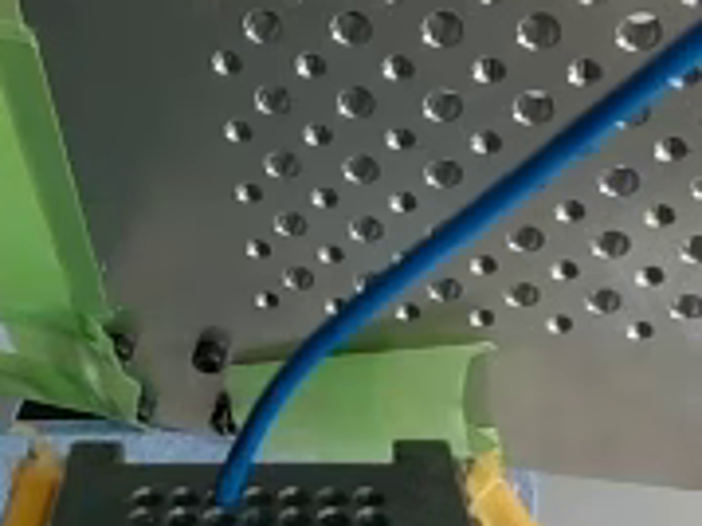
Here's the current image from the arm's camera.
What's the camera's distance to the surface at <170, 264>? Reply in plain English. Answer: Seen from the camera, the surface at <170, 264> lies at a depth of 33.5 centimeters.
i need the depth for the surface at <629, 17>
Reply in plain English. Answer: In this image, the depth of the surface at <629, 17> is roughly 25.7 centimeters.
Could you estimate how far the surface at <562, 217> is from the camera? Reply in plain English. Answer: The z-distance from the camera to the surface at <562, 217> is 30.0 centimeters.
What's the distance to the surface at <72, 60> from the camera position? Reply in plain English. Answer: The distance between the camera and the surface at <72, 60> comes out to 28.9 centimeters.
